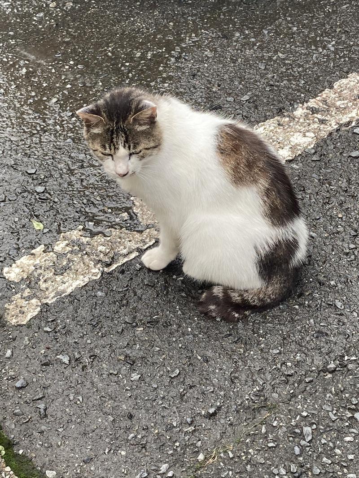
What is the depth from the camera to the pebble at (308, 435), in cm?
200.8
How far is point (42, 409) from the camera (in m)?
2.121
